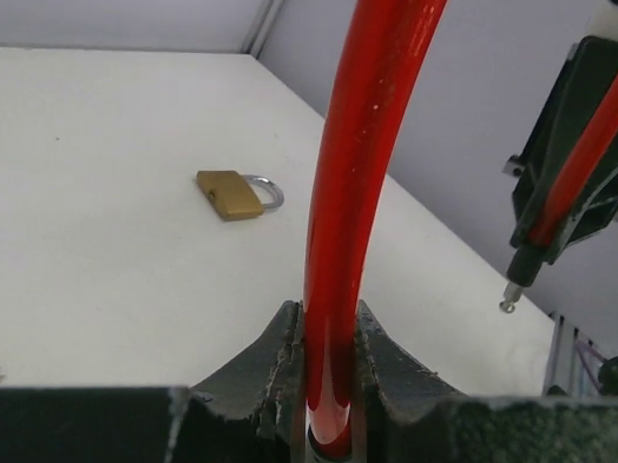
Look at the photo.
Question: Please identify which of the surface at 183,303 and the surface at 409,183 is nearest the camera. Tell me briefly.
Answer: the surface at 183,303

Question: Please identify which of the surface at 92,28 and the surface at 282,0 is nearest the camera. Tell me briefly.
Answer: the surface at 92,28

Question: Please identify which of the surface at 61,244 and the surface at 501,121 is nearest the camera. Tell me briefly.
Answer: the surface at 61,244

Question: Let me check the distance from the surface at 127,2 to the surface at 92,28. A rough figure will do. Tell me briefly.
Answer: It comes to 2 inches.

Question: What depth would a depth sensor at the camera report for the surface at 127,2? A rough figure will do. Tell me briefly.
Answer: Depth: 25 inches.

